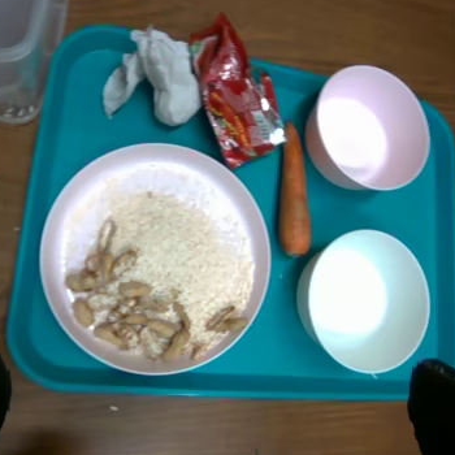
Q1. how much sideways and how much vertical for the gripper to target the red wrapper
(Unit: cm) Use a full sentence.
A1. You point straight at the red wrapper after moving 2.7 centimeters to the right and 0.6 centimeters up.

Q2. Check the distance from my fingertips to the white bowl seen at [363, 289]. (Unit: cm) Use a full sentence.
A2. The white bowl seen at [363, 289] is located 33.7 centimeters from the end effector's fingertips.

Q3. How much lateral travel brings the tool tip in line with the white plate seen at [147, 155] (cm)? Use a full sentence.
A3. The left-right offset of the white plate seen at [147, 155] with respect to the end effector is 5.3 centimeters to the left.

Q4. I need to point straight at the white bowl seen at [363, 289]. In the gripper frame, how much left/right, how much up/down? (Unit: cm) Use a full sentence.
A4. To line the gripper up with the white bowl seen at [363, 289] in its own frame, it should move 14.4 centimeters to the right and 15.7 centimeters down.

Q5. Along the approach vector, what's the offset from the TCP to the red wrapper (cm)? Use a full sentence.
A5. For the fingertips to be even with the red wrapper, the arm must advance 32.9 centimeters.

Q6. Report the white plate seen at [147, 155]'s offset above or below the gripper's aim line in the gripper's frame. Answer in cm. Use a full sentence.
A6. For the arm to point straight at the white plate seen at [147, 155], its up/down shift in the gripper's frame is 3.0 centimeters down.

